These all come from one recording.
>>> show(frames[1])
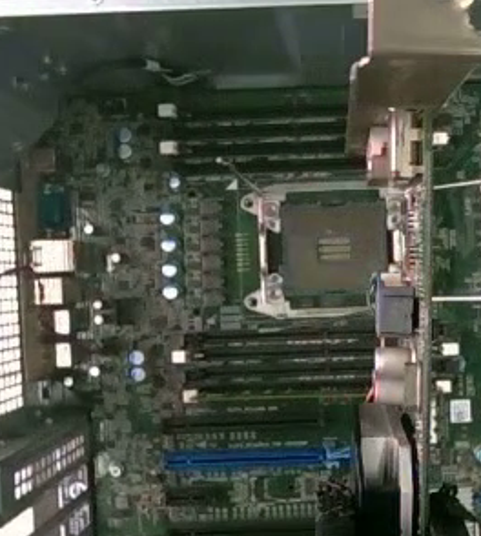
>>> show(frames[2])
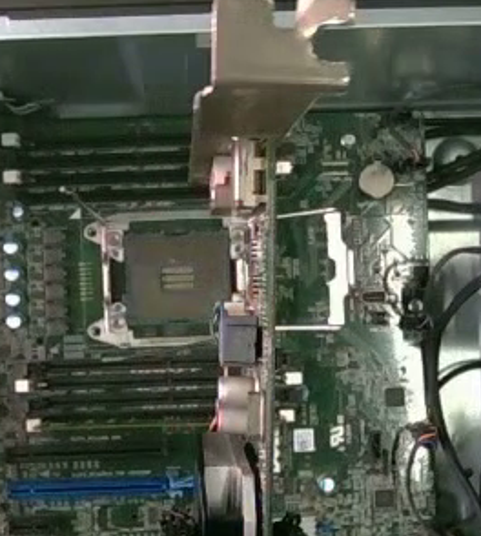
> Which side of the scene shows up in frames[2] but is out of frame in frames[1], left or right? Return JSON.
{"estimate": "right"}
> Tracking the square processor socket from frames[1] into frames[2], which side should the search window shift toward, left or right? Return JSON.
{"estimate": "left"}
